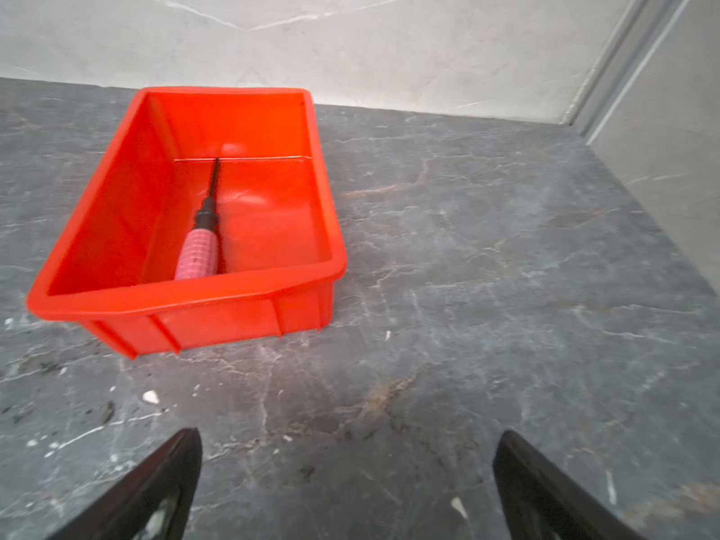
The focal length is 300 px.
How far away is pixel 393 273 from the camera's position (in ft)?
0.73

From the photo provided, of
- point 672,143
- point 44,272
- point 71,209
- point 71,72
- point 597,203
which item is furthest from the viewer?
point 71,72

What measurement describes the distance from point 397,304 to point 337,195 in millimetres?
116

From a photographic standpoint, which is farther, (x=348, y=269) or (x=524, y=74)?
(x=524, y=74)

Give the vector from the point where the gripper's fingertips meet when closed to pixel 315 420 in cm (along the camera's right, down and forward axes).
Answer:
(-1.9, 2.4, 6.3)

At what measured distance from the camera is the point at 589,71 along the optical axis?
0.39m

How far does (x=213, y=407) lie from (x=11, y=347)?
0.12m

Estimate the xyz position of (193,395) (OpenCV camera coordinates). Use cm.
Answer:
(-8.9, 6.2, 15.8)

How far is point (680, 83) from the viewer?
0.33 meters

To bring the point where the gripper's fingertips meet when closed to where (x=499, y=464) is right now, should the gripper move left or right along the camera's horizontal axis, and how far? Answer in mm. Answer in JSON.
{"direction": "right", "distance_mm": 46}

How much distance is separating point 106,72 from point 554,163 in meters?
0.55

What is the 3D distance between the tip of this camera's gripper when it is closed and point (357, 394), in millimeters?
75

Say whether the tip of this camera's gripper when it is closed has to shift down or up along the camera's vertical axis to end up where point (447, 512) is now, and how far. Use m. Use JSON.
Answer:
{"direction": "down", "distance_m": 0.054}

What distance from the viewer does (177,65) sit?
1.202 feet

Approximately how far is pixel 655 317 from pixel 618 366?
62 millimetres

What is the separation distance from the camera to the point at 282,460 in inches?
5.71

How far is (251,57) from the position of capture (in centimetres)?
36.2

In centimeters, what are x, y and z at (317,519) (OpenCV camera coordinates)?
(-1.9, 10.3, 13.4)

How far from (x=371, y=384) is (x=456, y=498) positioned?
0.06 meters

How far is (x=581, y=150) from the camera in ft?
1.22

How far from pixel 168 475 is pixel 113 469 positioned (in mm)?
96

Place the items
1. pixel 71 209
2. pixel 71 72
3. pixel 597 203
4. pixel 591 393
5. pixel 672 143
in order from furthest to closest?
pixel 71 72 > pixel 672 143 > pixel 597 203 > pixel 71 209 > pixel 591 393

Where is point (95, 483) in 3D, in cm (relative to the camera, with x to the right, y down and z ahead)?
(-11.9, 9.0, 13.1)

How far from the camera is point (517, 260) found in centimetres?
24.5

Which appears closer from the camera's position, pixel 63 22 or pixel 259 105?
pixel 259 105

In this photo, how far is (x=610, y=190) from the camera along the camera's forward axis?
32.4 centimetres

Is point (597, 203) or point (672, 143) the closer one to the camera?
point (597, 203)
